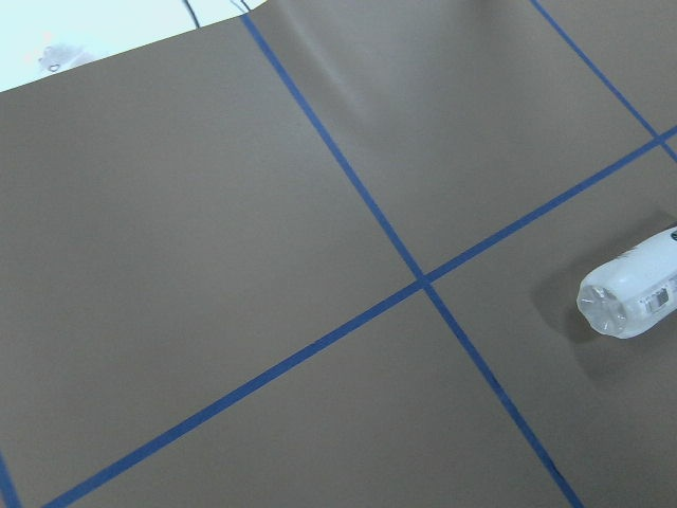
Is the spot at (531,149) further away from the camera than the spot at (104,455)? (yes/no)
Yes
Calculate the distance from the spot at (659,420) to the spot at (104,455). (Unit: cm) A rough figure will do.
53
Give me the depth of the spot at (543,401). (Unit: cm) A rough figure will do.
49
